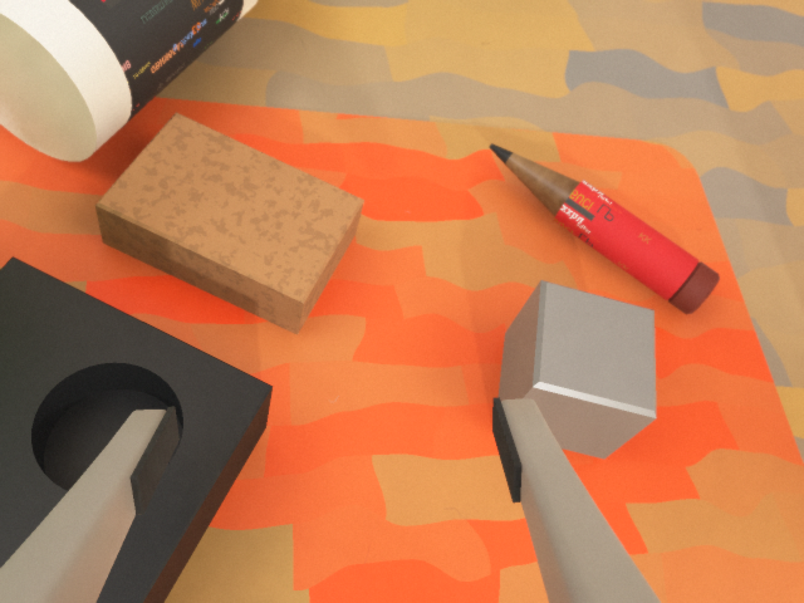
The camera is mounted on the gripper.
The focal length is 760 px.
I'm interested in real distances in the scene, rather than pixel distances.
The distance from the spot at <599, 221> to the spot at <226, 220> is 11.6 cm.
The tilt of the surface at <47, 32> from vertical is 64°.
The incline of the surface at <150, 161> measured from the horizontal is 0°.
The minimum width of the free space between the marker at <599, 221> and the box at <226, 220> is 5.8 cm.
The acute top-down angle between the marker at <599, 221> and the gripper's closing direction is 39°.
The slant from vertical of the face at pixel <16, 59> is 0°.
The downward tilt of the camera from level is 57°.
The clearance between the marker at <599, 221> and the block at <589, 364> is 3.0 cm.
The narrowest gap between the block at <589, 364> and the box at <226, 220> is 5.4 cm.
